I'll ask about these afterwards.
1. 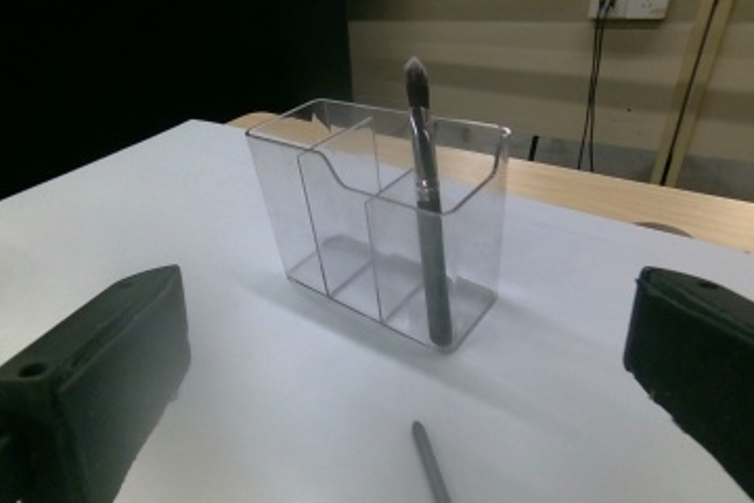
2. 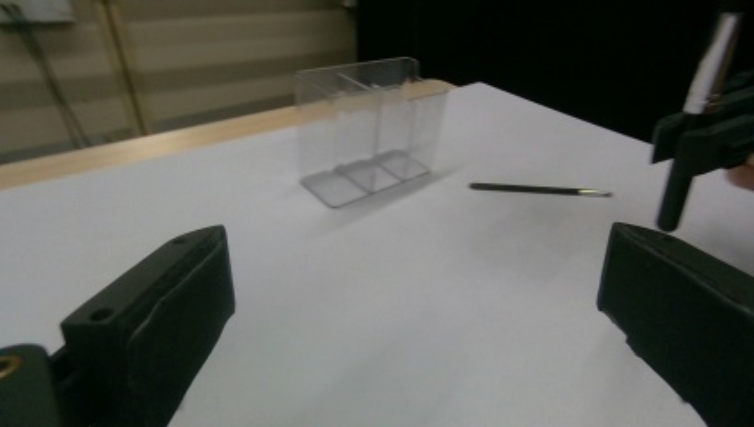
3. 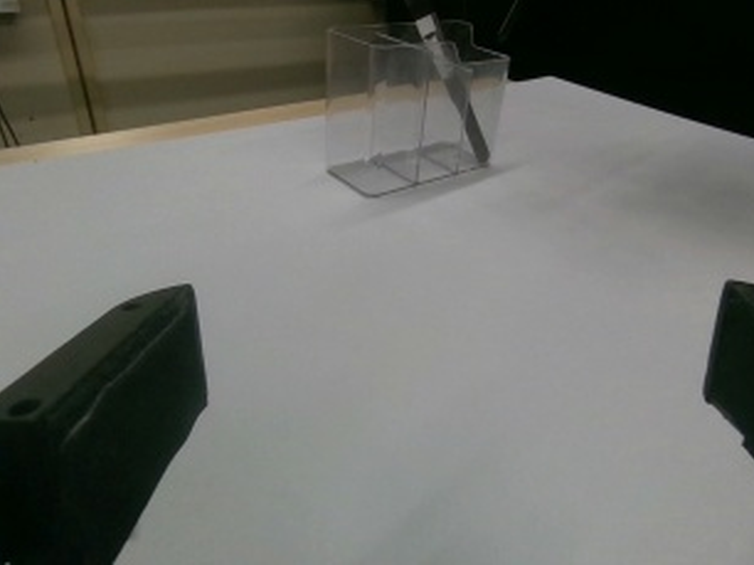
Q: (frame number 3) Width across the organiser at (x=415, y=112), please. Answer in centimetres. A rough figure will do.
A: Approximately 13cm.
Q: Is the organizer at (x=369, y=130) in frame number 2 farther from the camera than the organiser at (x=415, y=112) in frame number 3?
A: No.
